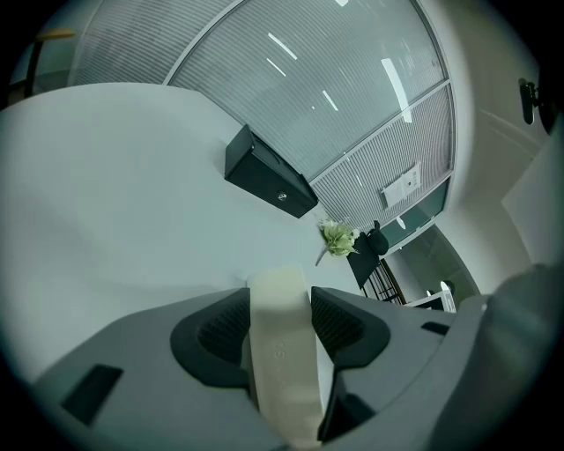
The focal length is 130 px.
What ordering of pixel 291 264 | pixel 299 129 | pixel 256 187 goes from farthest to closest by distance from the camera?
1. pixel 299 129
2. pixel 256 187
3. pixel 291 264

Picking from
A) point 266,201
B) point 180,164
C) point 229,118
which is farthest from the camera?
point 229,118

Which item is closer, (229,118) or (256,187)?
(256,187)

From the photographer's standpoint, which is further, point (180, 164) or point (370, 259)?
point (370, 259)

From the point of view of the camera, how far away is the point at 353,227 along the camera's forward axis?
143.1 cm

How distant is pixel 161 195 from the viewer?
4.63 inches

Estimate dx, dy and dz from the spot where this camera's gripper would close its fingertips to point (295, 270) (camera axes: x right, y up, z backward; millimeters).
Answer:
(4, 13, 0)

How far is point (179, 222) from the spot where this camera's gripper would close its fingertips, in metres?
0.13

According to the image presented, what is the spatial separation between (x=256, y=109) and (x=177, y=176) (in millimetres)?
731

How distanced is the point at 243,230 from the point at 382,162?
1.26 meters

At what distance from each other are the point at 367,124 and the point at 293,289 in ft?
3.60

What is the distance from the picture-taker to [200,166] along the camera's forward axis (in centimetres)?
19.2

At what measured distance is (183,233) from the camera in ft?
0.39

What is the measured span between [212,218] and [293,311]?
14.1cm

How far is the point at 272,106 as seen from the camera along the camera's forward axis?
0.60m

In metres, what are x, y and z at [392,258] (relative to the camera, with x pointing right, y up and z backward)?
(3.055, -0.948, -3.001)

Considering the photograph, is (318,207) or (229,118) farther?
(318,207)

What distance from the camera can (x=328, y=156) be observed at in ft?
2.77

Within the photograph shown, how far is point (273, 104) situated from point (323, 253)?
0.80 m

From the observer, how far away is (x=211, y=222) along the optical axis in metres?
0.15

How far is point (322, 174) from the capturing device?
91.9cm

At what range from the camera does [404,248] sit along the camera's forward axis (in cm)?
286.1

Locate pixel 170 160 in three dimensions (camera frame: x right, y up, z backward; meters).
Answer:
(-0.160, 0.092, -0.149)

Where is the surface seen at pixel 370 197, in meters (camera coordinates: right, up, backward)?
(0.869, 0.260, -1.153)

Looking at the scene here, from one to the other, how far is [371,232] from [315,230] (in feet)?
2.25

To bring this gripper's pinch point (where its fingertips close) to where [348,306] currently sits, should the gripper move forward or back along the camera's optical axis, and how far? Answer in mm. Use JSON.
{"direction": "back", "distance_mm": 48}

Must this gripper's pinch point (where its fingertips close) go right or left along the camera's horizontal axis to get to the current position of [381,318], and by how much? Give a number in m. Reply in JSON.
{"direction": "right", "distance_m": 0.036}
